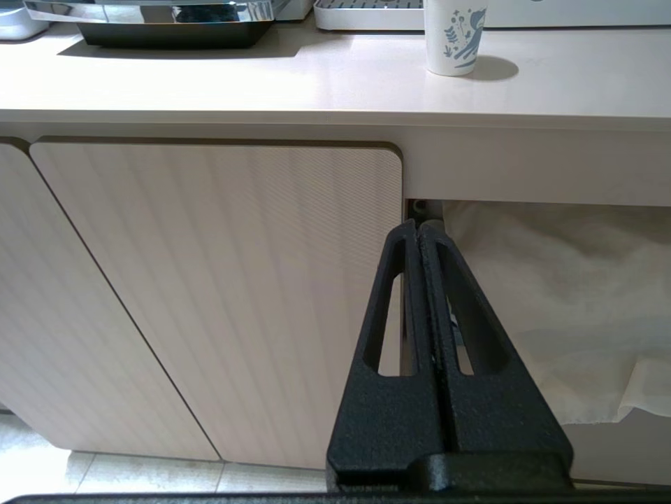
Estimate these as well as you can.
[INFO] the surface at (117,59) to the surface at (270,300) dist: 35 cm
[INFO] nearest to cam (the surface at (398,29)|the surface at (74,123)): the surface at (74,123)
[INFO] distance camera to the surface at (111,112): 47 cm
